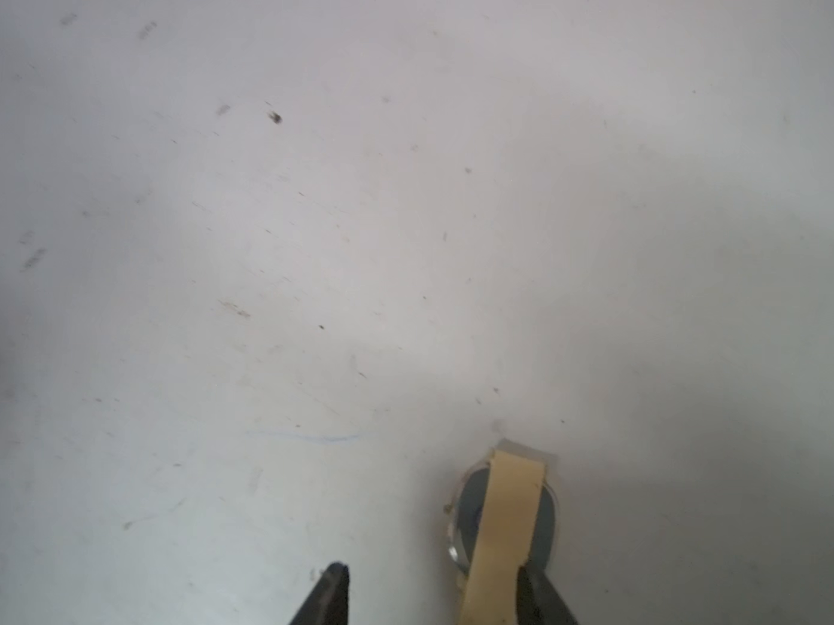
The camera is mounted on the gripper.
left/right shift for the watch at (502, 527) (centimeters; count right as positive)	+2.0
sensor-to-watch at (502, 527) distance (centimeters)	12.0
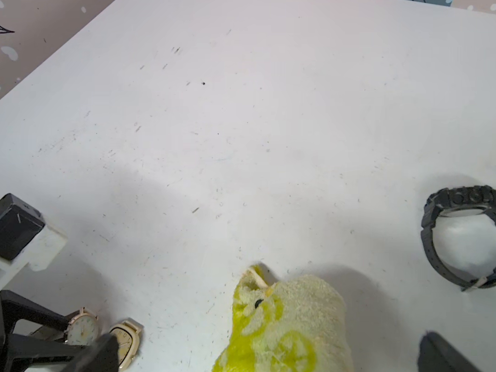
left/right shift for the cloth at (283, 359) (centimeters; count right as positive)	+0.8
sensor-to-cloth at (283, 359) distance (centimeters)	19.4
